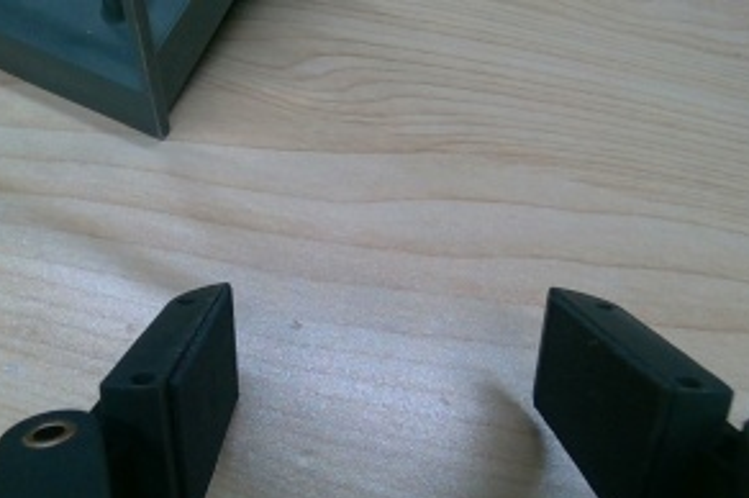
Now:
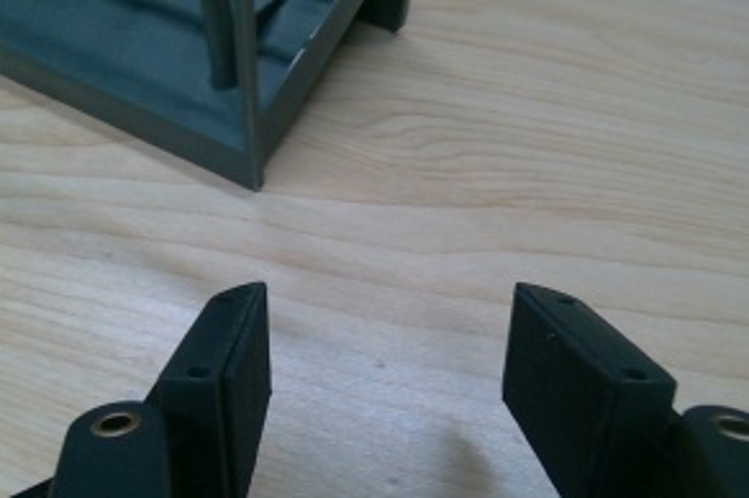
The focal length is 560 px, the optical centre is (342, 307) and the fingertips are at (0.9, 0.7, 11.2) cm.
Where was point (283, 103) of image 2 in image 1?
[186, 38]
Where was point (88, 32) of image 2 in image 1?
out of view
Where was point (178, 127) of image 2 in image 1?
[69, 66]
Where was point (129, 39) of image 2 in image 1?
out of view
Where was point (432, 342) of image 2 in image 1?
[353, 299]
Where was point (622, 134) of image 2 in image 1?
[560, 76]
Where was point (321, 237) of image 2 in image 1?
[234, 188]
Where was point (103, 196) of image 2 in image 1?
out of view
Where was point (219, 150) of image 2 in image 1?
[117, 92]
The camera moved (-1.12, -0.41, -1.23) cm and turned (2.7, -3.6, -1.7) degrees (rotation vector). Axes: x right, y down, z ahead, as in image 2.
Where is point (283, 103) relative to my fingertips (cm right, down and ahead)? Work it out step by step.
In image 1: (186, 38)
Lens distortion: small
Corrected for the turn = (186, 38) rotated by (-2.7, 3.6, 1.7) degrees = (233, 70)
Shift in x = 233 − 283 = -50 px
Pixels from centre = 233 − 342 = -109 px
Depth = (focal length × move right − pixels from centre × move ahead) / shift = (560 × (-1.12) − (-109) × (-1.23)) / (-50) = (-627.2 − 134.07) / (-50) = -761.27 / (-50) = 15.2 cm
Right of the camera = (x − centre x) × depth / focal length = (283 − 342) × 15.2 / 560 = -1.6 cm
Down from the camera = (y − centre y) × depth / focal length = (103 − 307) × 15.2 / 560 = -5.5 cm
Offset = (right, down, depth) − fingertips = (-1.6, -5.5, 15.2) − (0.9, 0.7, 11.2) = (-2.5, -6.2, 4.0) cm
Is that point where the fingertips would close? no
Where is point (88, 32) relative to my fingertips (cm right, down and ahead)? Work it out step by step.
In image 1: out of view, so can't triangulate
Depth by eye ≈ 16.2 cm
Right of the camera ≈ -7.4 cm
Down from the camera ≈ -8.1 cm
Offset = (right, down, depth) − fingertips = (-7.4, -8.1, 16.2) − (0.9, 0.7, 11.2) = (-8.3, -8.8, 5.0) cm
Is that point where the fingertips would close? no
